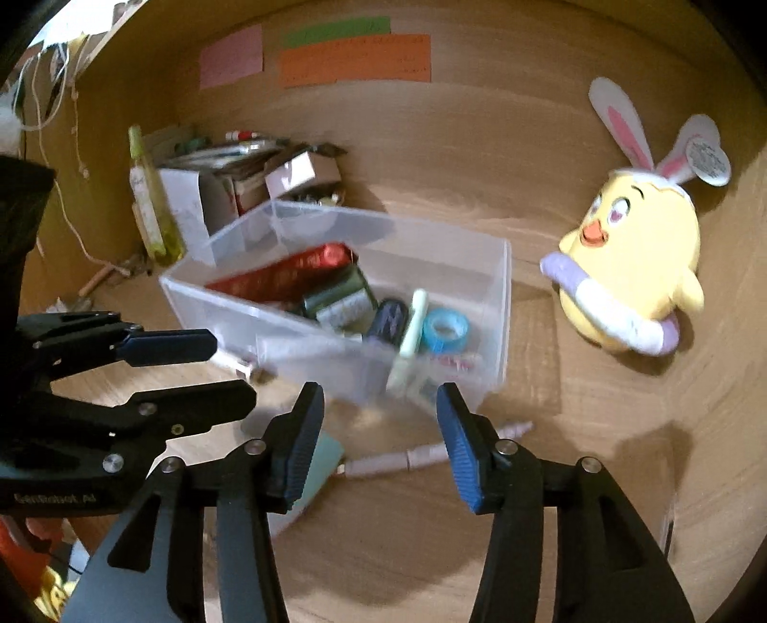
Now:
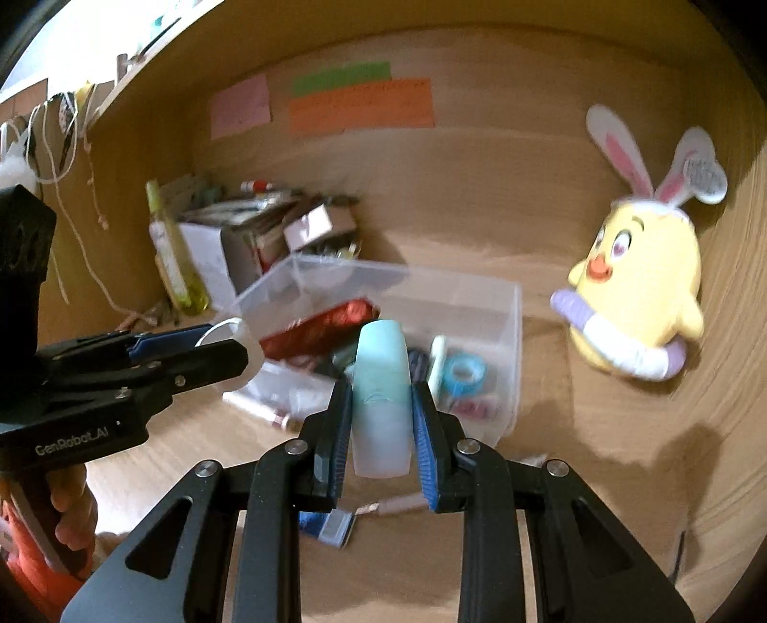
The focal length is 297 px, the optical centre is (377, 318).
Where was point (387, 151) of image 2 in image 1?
[379, 103]
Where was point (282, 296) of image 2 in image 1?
[258, 245]
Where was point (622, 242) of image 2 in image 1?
[620, 209]
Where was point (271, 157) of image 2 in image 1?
[259, 107]
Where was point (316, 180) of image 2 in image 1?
[303, 131]
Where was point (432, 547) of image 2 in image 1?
[404, 519]
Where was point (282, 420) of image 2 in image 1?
[246, 368]
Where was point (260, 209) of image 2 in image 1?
[242, 154]
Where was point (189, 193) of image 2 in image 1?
[173, 142]
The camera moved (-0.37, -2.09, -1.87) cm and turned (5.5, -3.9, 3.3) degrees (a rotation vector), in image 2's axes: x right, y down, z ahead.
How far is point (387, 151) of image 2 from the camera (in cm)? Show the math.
Match in image 1: (379, 103)
Lens distortion: too large to triangulate
Estimated depth ≈ 33.4 cm
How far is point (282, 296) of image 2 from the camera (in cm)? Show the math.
Match in image 1: (258, 245)
Lens distortion: too large to triangulate
Estimated depth ≈ 33.1 cm
